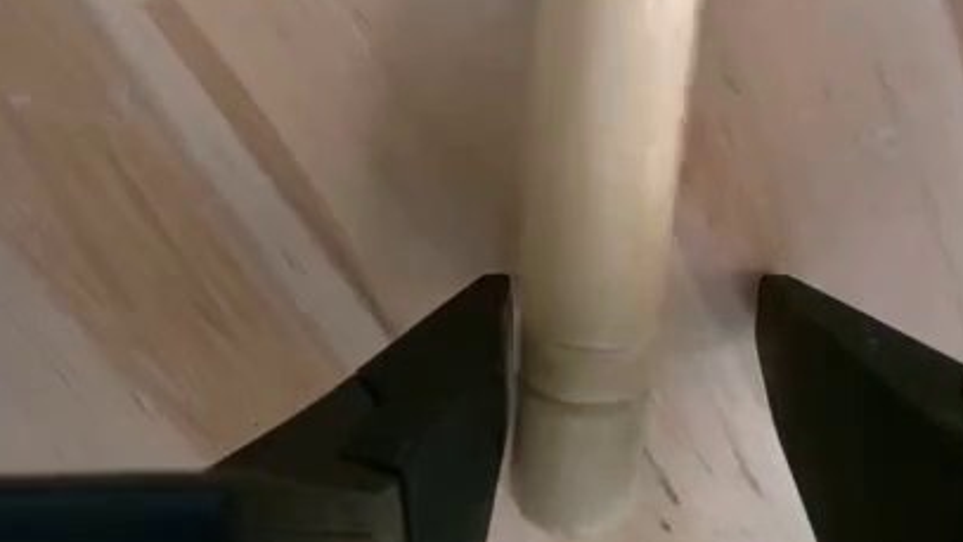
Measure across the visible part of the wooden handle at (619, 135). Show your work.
True size ≈ 1.7 cm
Edge pixels: (531, 127), (677, 141)
Apparent size = √((677 - 531)² + (141 - 127)²) = 147 px
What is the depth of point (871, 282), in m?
0.113
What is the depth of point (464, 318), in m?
0.088
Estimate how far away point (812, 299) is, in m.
0.095
